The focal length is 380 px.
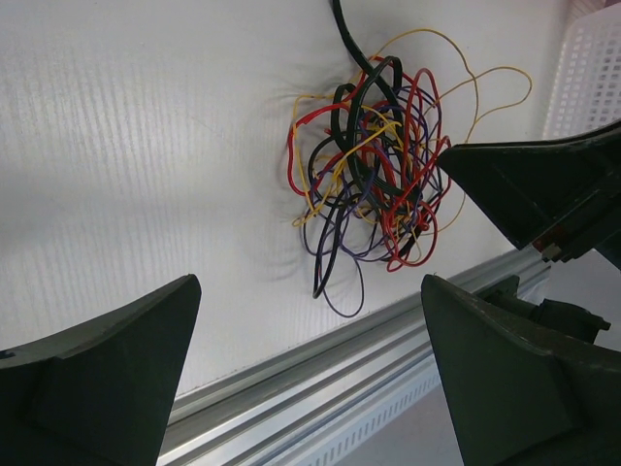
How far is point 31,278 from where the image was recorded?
0.184 metres

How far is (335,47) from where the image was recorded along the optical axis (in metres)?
0.262

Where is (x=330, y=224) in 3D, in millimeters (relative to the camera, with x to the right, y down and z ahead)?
(26, -16, 306)

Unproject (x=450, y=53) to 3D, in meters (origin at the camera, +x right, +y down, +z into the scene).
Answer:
(0.147, -0.184, 0.352)

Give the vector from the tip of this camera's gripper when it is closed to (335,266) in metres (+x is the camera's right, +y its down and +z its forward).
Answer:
(0.033, 0.002, 0.175)

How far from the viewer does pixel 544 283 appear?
2.537 feet

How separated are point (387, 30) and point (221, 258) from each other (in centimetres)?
22.0

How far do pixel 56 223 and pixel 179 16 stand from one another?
0.122 metres

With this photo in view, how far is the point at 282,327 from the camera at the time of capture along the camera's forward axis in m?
0.304

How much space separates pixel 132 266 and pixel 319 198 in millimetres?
140

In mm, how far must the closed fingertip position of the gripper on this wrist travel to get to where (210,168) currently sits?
113

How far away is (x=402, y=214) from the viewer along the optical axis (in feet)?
1.055

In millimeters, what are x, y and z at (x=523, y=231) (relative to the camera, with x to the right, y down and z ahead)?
(143, -9, 232)

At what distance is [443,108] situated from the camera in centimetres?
36.7

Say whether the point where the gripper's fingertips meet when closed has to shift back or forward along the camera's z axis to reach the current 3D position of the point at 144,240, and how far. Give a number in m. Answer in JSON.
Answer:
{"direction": "forward", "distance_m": 0.064}

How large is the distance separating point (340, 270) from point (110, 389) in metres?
0.257

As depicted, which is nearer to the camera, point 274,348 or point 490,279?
point 274,348

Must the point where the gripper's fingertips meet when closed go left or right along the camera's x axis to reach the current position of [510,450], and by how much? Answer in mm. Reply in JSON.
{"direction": "right", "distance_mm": 49}

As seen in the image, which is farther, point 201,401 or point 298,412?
point 298,412

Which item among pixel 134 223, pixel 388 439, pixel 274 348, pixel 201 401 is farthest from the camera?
pixel 388 439

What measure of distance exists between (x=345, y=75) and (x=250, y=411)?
27.3 cm

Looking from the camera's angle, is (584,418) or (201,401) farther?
(201,401)

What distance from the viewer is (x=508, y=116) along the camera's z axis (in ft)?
1.524

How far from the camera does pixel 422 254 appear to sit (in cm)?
41.4

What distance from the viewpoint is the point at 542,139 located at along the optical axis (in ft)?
1.829

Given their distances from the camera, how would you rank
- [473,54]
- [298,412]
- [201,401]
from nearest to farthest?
1. [201,401]
2. [298,412]
3. [473,54]

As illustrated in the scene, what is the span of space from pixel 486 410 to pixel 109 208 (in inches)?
7.47
